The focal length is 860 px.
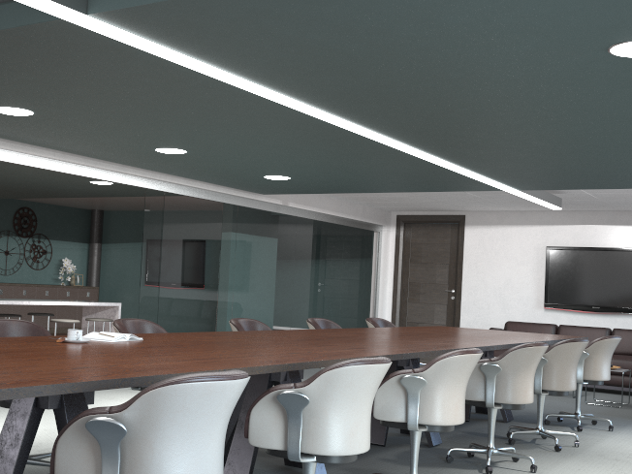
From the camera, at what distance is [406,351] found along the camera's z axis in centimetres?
448

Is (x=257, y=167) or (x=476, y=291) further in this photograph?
(x=476, y=291)

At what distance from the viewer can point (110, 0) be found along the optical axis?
3296 mm

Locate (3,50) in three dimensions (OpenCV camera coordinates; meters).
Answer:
(-1.45, -0.87, 3.94)

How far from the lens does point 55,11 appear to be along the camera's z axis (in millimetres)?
3271

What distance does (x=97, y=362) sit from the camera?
9.71 feet

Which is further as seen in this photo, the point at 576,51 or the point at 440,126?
the point at 440,126

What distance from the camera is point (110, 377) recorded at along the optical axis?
2.53 metres

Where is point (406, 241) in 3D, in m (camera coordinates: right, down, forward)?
(1.31, 0.07, 12.68)

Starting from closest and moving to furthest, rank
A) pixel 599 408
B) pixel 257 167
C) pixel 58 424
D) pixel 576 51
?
pixel 58 424
pixel 576 51
pixel 257 167
pixel 599 408

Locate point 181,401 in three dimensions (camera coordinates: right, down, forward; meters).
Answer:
(-0.36, 0.44, 2.26)

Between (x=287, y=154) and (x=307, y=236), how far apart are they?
4193 millimetres

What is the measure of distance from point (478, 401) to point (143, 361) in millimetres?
2638

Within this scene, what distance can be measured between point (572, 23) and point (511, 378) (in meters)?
2.38

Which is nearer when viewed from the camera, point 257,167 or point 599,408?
point 257,167

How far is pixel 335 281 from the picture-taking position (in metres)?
11.5

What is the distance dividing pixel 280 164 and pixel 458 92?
9.83 ft

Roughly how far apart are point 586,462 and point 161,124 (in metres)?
3.49

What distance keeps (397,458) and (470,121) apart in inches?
81.3

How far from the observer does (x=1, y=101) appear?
16.7 ft

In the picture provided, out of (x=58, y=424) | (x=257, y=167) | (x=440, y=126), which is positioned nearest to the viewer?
(x=58, y=424)

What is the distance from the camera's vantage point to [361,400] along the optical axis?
10.4ft

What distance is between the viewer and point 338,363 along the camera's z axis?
10.2 ft
